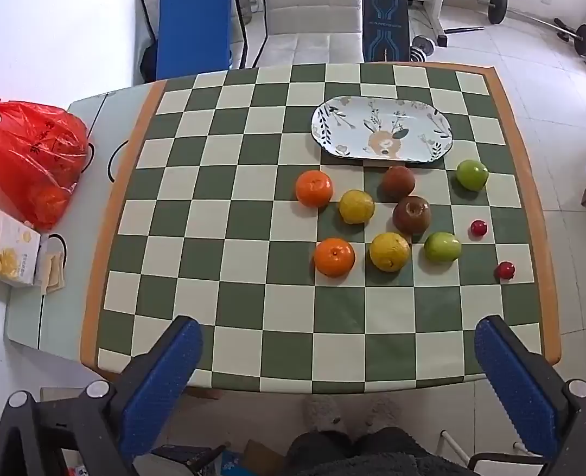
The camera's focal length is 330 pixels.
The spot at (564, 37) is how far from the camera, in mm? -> Its depth is about 1657 millimetres.
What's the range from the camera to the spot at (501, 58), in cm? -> Estimated at 159.2 centimetres.
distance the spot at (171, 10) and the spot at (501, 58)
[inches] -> 75.7 inches or so.
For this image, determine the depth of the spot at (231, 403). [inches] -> Somewhere near 43.0 inches.
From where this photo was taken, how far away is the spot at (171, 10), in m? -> Somewhere near 0.971 metres.
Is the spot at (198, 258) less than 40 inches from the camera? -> Yep
